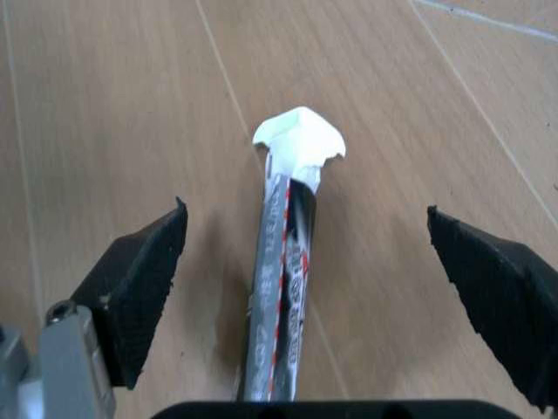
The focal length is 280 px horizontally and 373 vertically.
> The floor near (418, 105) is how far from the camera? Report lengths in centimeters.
About 18.9cm.
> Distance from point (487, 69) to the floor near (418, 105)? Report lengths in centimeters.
About 5.4cm.
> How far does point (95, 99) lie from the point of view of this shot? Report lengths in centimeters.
About 20.4cm.
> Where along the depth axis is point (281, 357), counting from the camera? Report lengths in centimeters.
About 12.9cm.
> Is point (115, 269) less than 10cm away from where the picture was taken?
Yes.
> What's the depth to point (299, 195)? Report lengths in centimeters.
About 14.7cm.
